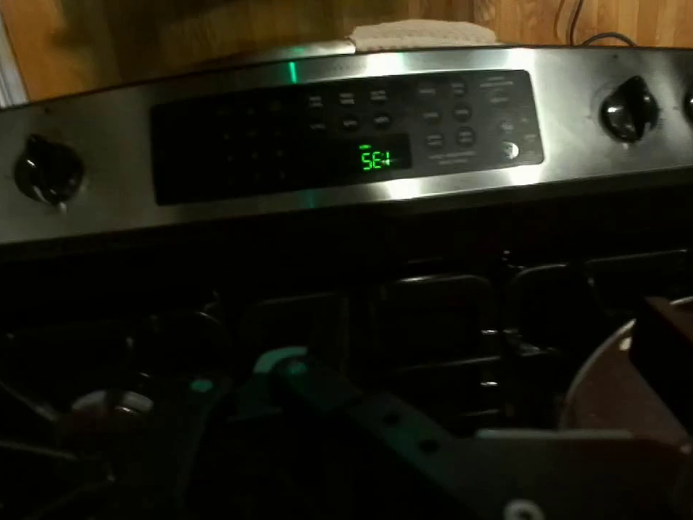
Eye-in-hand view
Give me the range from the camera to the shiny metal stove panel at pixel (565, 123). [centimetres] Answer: 42.0
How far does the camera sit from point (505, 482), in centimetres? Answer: 7.2
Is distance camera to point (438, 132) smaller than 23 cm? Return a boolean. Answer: False
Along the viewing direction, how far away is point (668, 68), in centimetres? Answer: 41.9
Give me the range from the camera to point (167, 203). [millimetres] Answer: 406
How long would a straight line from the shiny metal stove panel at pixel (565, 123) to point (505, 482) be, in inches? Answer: 16.0
